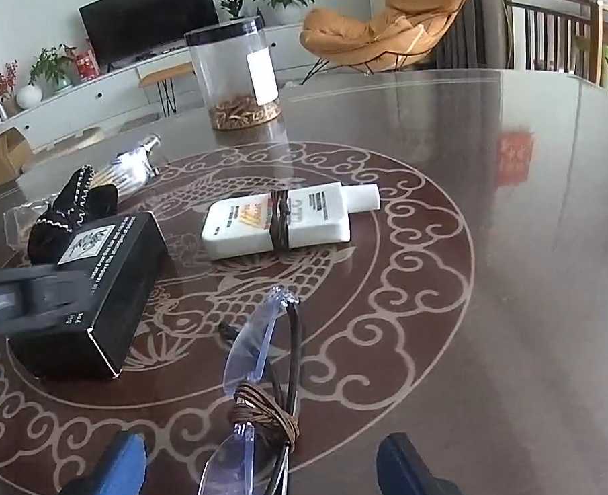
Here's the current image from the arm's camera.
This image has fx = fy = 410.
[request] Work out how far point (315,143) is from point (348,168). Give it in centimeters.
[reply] roughly 6.7 centimeters
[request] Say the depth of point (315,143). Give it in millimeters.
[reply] roughly 383 millimeters
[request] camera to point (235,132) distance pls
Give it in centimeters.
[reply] roughly 44.5 centimeters
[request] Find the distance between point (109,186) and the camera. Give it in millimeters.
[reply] roughly 304 millimeters
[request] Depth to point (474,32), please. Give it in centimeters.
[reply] roughly 219.2 centimeters
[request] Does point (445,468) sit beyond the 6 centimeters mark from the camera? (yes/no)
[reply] yes
